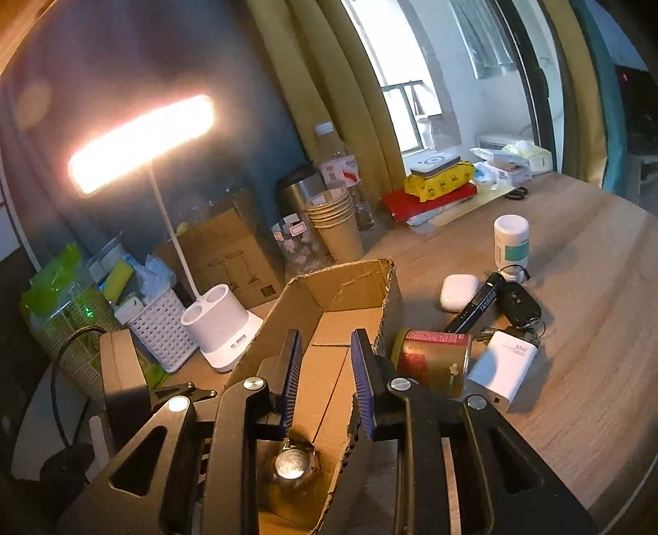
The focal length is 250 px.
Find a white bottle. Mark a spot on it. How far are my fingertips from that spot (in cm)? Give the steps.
Where the fingertips would meet: pixel (326, 339), depth: about 12.9 cm
White bottle: pixel (339, 168), depth: about 41.3 cm
Forward = object depth - fingertip depth = 41.3 - 12.9 = 28.4 cm
Right of the fingertips: about 2.4 cm
Down from the fingertips: about -21.0 cm
Distance = sqrt(forward^2 + right^2 + down^2) = sqrt(28.4^2 + 2.4^2 + (-21.0)^2) = 35.4 cm
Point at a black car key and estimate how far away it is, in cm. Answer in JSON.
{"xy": [517, 303], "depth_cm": 20.0}
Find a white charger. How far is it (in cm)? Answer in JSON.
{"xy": [496, 376], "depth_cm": 15.2}
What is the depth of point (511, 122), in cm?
161.0
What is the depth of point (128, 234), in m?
0.434
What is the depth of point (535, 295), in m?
0.214
